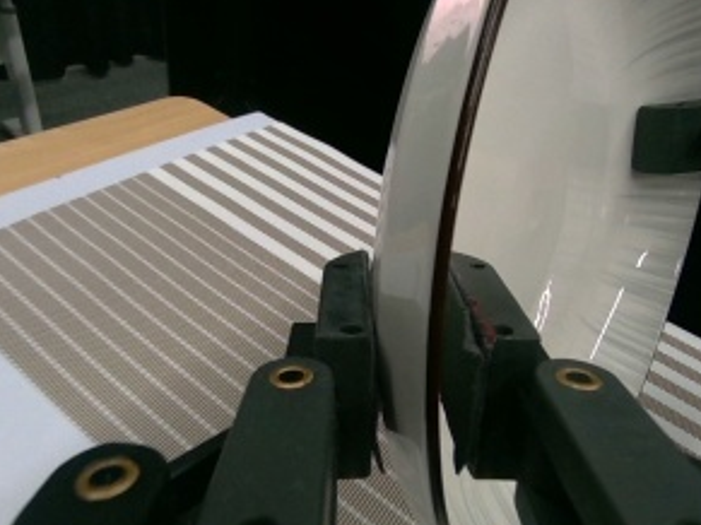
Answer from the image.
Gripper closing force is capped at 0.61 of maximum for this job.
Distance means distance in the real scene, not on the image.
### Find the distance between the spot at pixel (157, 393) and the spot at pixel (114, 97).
192.1 cm

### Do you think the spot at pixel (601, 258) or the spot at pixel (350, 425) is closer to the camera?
The spot at pixel (350, 425)

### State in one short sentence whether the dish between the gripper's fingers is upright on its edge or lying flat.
It is upright on its edge.

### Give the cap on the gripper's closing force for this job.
0.61 of maximum

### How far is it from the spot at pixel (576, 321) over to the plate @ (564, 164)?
6.0 cm

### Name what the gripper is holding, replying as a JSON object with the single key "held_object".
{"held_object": "white plate with a dark rim"}

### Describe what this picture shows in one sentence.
A dark gripper holds a white, dark-rimmed plate by its edge above a table covered with a striped brown-and-white placemat or cloth.

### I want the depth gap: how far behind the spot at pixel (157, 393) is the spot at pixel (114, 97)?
163.9 cm

